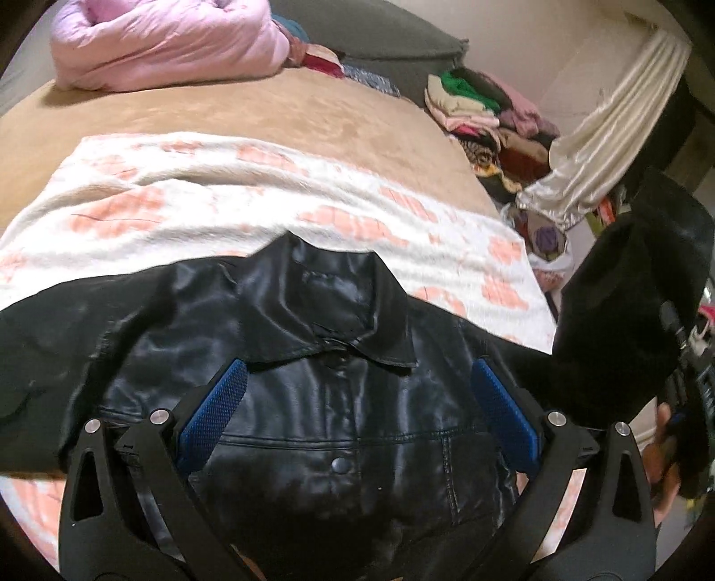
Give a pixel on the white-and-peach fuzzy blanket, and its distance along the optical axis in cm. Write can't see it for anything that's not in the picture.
(179, 210), 27.6 cm
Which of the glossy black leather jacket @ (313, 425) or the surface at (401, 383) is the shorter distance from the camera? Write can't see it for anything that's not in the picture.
the glossy black leather jacket @ (313, 425)
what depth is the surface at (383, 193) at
50.5 cm
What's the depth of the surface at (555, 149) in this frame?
132.1 cm
